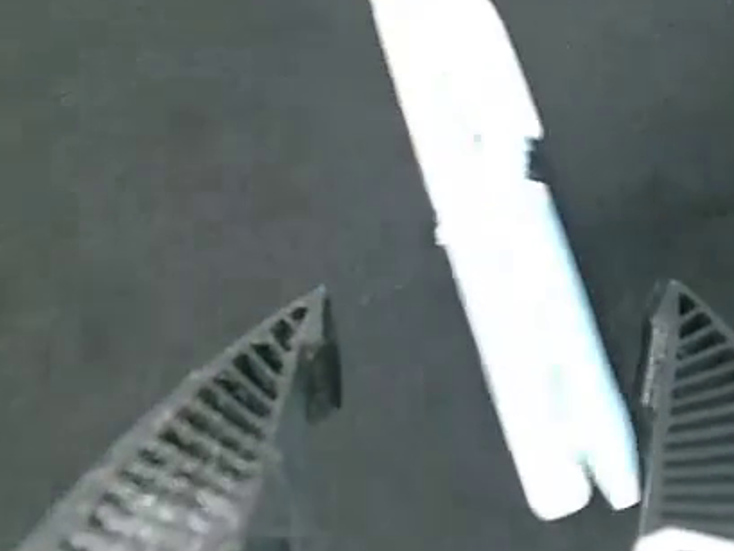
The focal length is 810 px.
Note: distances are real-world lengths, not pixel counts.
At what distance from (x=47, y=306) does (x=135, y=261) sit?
0.94 inches

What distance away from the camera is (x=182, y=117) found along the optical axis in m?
0.218

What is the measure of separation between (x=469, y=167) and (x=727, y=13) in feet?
0.256

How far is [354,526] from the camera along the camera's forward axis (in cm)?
18.3

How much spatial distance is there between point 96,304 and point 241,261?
3.7cm

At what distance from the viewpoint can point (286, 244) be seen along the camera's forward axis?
203 mm

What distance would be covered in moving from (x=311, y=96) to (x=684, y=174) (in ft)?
0.318

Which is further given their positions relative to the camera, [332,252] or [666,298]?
[332,252]

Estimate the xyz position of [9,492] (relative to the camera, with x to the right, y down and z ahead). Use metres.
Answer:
(-0.082, 0.050, 0.200)

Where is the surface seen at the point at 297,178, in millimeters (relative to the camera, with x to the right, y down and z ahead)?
(-18, -25, 207)

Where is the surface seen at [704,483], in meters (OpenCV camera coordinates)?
(0.038, 0.024, 0.091)

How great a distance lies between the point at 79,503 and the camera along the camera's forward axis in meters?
0.091

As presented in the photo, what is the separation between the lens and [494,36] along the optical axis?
20.4cm

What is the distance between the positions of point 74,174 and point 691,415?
0.563ft

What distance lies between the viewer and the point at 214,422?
102 mm

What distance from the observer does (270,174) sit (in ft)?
0.683

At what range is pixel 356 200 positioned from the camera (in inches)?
7.97

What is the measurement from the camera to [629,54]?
7.81 inches

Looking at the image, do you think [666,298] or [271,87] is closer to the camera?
[666,298]

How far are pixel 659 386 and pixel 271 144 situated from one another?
0.131m
